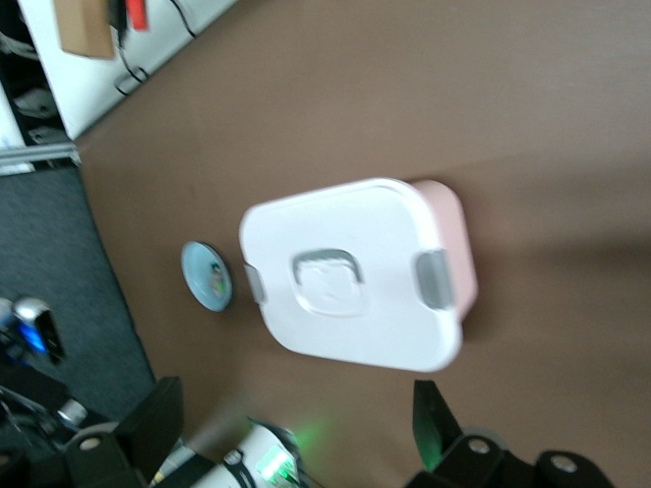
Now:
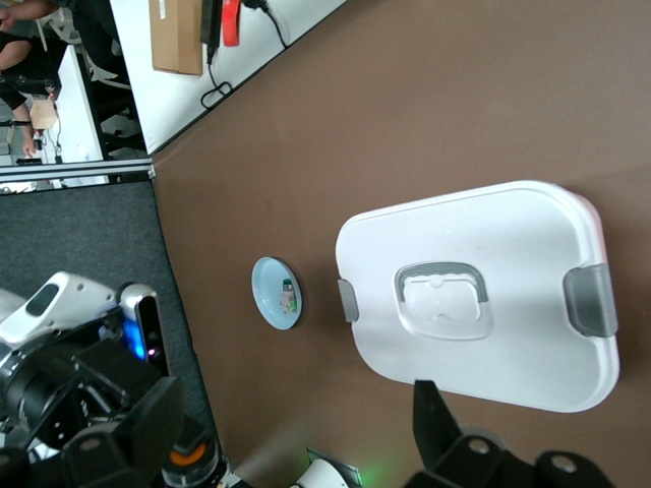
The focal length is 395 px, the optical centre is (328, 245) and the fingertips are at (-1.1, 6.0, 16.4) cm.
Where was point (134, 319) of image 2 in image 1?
[33, 329]
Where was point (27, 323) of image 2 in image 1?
out of view
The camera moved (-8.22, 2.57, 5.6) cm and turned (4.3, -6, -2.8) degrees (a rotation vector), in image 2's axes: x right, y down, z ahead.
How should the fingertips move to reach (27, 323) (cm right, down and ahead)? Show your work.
In image 1: out of view, so can't triangulate
Depth by eye ≈ 26.6 cm
Right of the camera ≈ -20.5 cm
Down from the camera ≈ 5.3 cm
Offset = (right, down, depth) - fingertips = (-20.5, 5.3, 26.6) - (-1.1, 6.0, 16.4) = (-19.4, -0.7, 10.2) cm
If I closed now, would that point be between the fingertips? no
